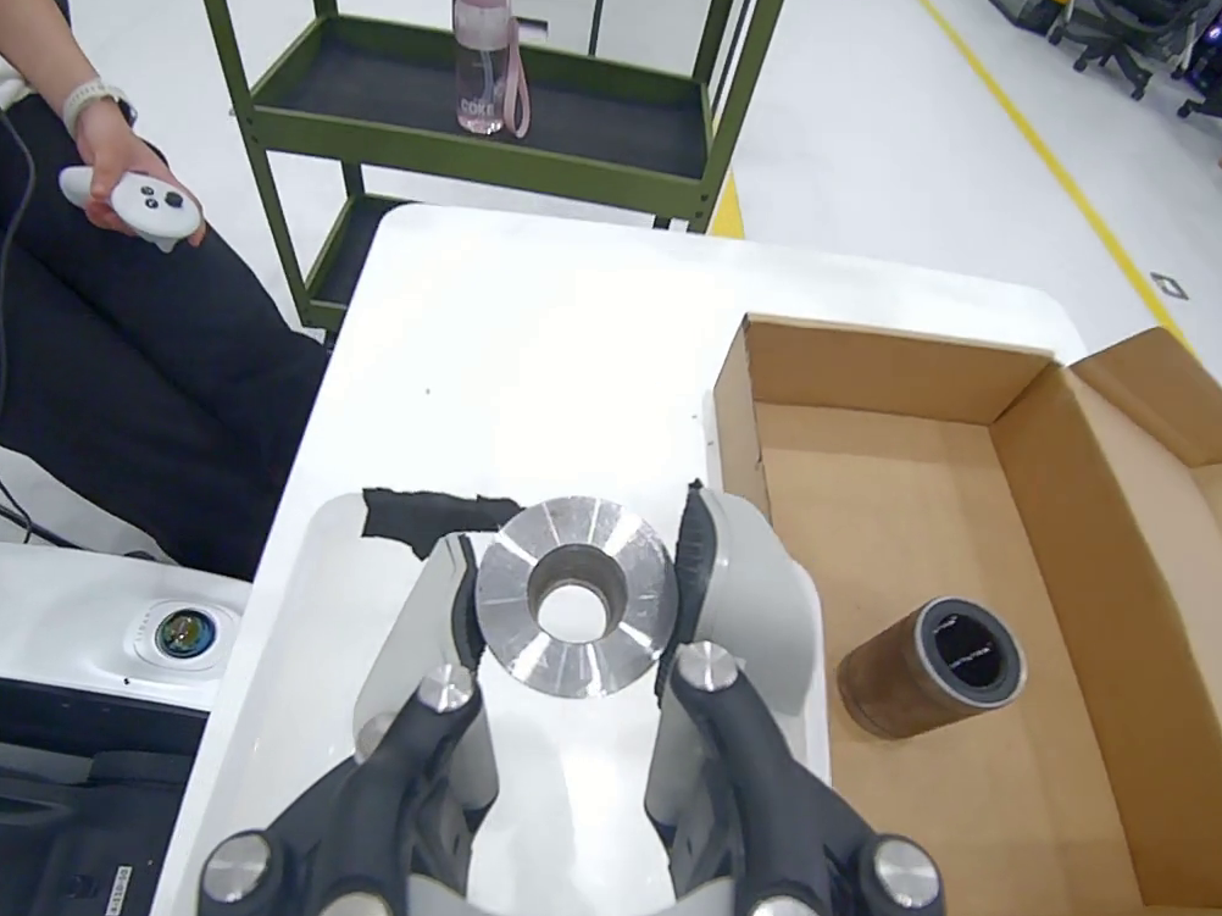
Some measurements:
How far does the camera sit from the dark cylindrical bearing near [901, 689], in mm?

258

What's the end-to-end length of the dark cylindrical bearing near [901, 689], in mm?

83

Let's figure out how wide the dark cylindrical bearing near [901, 689] is. (Unit: mm)

48

